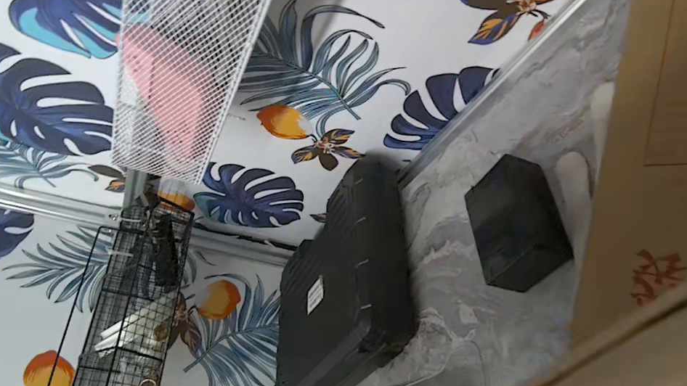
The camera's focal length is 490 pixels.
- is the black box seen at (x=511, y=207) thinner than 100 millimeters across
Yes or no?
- yes
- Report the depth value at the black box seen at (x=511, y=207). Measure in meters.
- 0.455 meters
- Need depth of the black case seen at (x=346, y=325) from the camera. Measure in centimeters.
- 65.1 centimeters
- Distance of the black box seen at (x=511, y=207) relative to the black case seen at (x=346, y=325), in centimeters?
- 29.4 centimeters
